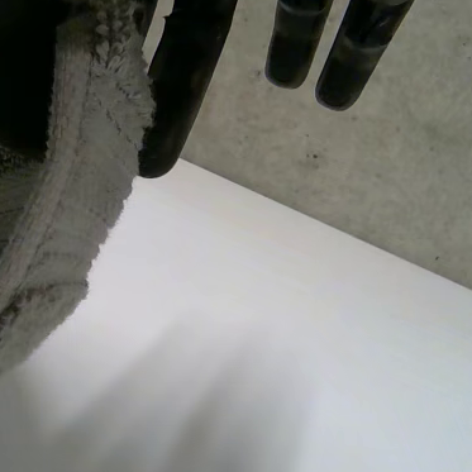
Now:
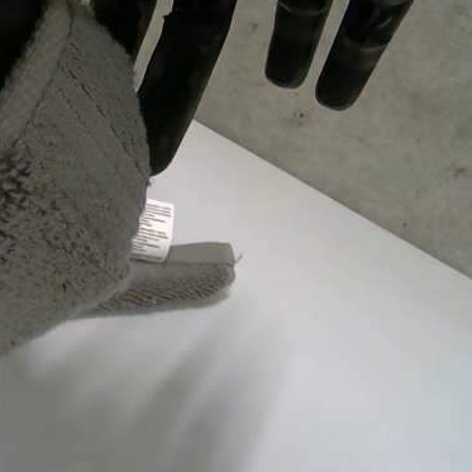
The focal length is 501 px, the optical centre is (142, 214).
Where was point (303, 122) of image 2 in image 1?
[318, 163]
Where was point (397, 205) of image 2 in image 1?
[426, 239]
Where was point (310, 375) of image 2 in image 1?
[377, 441]
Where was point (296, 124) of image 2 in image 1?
[312, 167]
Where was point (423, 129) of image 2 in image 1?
[443, 161]
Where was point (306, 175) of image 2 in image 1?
[328, 216]
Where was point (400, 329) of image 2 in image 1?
[458, 376]
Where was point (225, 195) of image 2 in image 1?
[252, 247]
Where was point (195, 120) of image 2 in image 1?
[208, 171]
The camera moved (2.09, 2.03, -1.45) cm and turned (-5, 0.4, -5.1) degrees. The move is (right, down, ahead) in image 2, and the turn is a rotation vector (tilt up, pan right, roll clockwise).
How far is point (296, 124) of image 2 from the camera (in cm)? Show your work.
Match in image 1: (312, 167)
Lens distortion: small
Corrected for the turn = (312, 167) rotated by (5, -0.4, 5.1) degrees = (315, 138)
Shift in x = 315 − 296 = 19 px
Pixels from centre = 315 − 142 = 173 px
Depth = (focal length × move right − pixels from centre × move ahead) / shift = (501 × 2.09 − 173 × (-1.45)) / 19 = (1047.09 − (-250.85)) / 19 = 1297.94 / 19 = 68.3 cm
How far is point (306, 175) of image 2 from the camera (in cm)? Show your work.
Match in image 1: (328, 216)
Lens distortion: small
Corrected for the turn = (328, 216) rotated by (5, -0.4, 5.1) degrees = (325, 189)
Shift in x = 325 − 306 = 19 px
Pixels from centre = 325 − 142 = 183 px
Depth = (focal length × move right − pixels from centre × move ahead) / shift = (501 × 2.09 − 183 × (-1.45)) / 19 = (1047.09 − (-265.35)) / 19 = 1312.44 / 19 = 69.1 cm
